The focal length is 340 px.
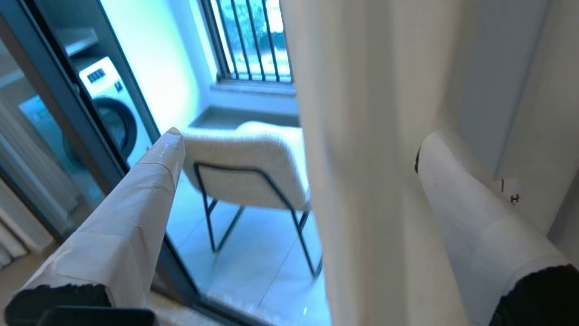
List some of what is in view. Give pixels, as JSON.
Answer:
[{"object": "curtains", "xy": [373, 129]}]

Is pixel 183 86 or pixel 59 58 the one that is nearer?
pixel 59 58

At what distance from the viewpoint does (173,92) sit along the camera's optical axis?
2737mm

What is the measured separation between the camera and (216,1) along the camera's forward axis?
2445mm

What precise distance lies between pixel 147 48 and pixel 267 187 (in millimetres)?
1672

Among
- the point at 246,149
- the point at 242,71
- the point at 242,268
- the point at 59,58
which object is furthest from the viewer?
the point at 242,71

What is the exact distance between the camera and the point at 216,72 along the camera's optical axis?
2.842 meters

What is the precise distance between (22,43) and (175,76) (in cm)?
193.4

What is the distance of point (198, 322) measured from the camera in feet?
5.143

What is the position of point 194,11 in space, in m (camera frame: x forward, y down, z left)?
(2.475, -1.119, 0.705)

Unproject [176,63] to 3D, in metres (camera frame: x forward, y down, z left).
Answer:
(2.667, -0.794, 0.904)

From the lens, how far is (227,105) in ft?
9.672

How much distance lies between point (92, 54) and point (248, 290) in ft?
6.100

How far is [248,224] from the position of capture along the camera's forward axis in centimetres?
207.1

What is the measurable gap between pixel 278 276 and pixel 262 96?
4.808 ft

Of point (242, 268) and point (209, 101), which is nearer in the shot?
point (242, 268)

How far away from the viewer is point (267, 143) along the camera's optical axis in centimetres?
121.8

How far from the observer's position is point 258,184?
55.12 inches
